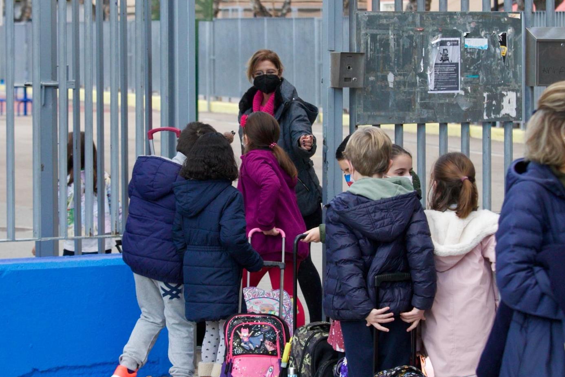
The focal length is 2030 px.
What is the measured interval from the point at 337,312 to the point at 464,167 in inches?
34.3

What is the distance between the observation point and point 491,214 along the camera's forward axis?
9.07m

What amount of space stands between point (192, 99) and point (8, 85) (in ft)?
4.17

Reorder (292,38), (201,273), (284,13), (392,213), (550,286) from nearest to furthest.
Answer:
(550,286) → (392,213) → (201,273) → (292,38) → (284,13)

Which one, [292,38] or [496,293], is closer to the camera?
[496,293]

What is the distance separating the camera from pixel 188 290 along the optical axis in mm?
10831

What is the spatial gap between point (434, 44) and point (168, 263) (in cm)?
218

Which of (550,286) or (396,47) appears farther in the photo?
(396,47)

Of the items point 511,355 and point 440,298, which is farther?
point 440,298

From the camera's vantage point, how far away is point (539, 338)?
6.42 meters

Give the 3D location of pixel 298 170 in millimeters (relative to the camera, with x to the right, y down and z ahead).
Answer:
(102, -113, 12920)

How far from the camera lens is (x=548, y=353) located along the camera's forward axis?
6.36 metres

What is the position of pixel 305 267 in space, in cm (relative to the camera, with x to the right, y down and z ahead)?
(14, 49, 1272)

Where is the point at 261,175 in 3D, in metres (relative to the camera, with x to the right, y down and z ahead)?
(-0.12, -0.08, 11.56)

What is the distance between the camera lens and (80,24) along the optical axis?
17385 millimetres

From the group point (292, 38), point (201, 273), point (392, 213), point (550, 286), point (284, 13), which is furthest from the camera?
point (284, 13)

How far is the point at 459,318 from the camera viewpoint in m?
9.02

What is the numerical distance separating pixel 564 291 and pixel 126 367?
5.30 meters

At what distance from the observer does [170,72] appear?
12.4m

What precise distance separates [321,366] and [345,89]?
2599mm

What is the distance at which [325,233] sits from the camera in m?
9.79

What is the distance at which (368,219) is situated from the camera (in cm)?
863

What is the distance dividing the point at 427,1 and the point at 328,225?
662 centimetres
